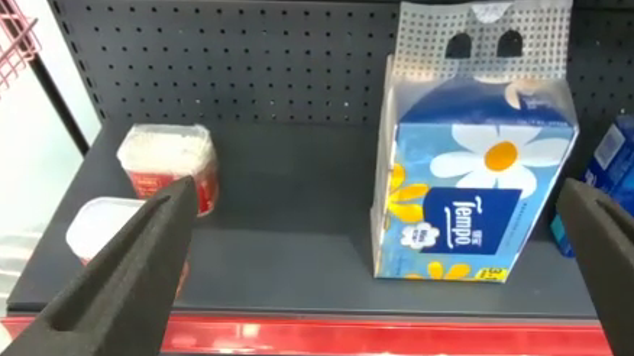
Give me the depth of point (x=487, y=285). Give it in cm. 45.7 centimeters.
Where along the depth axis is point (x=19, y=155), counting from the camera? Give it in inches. 52.9 inches.
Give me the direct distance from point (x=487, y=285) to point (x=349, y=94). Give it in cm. 29.8 centimeters.
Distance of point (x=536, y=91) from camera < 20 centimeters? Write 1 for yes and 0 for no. 0
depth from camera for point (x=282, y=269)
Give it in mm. 482 millimeters.
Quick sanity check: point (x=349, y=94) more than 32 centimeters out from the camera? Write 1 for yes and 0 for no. 1
